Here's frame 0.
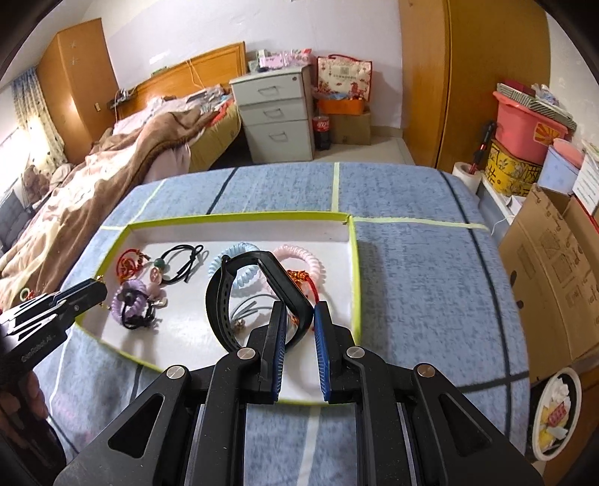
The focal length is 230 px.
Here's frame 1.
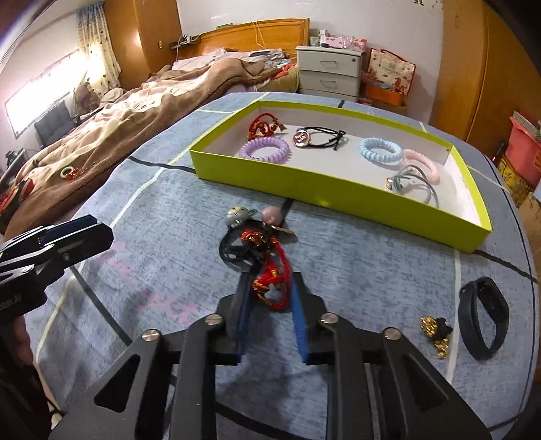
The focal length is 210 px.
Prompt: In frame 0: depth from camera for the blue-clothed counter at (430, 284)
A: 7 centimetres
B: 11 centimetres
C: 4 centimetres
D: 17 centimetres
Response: D

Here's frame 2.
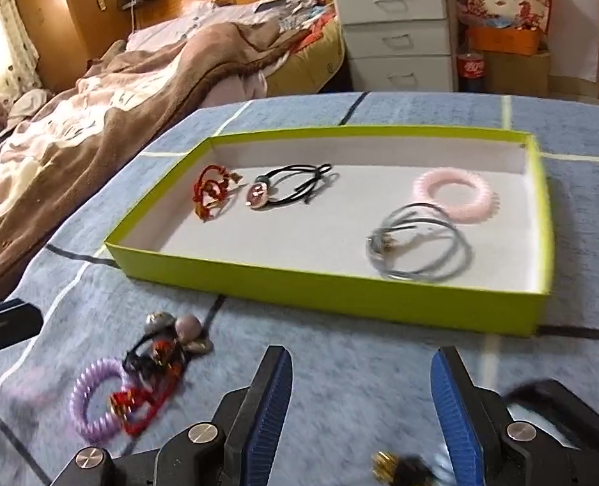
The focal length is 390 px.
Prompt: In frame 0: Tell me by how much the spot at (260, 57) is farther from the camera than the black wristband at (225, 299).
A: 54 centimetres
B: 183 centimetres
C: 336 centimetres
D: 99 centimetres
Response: D

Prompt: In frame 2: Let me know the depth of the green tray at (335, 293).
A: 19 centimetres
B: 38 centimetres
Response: A

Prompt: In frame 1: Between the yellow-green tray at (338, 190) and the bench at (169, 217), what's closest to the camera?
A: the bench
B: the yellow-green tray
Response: B

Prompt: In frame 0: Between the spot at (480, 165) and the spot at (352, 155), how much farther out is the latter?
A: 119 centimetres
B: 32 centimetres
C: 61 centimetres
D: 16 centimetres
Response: C

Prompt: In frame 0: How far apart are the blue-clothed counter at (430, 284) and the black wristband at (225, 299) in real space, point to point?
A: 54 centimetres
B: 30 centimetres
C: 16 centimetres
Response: C

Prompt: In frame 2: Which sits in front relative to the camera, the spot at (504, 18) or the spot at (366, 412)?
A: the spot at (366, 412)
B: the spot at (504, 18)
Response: A

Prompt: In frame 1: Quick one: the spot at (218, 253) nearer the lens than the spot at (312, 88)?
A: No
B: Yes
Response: B

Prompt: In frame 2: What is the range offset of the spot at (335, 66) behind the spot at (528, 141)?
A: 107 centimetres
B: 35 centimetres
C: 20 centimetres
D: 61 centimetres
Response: A

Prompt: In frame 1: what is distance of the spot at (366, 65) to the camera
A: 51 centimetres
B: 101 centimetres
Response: B

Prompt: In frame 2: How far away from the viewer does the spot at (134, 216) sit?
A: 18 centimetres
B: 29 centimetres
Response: B

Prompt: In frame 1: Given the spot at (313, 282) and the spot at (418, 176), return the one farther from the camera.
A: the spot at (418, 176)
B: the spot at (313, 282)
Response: A

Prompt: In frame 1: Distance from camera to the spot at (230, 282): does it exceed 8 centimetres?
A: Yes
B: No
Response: A

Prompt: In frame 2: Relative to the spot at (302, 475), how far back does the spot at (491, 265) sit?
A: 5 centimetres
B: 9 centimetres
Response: A

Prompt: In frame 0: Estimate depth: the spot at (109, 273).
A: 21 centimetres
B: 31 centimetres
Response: A

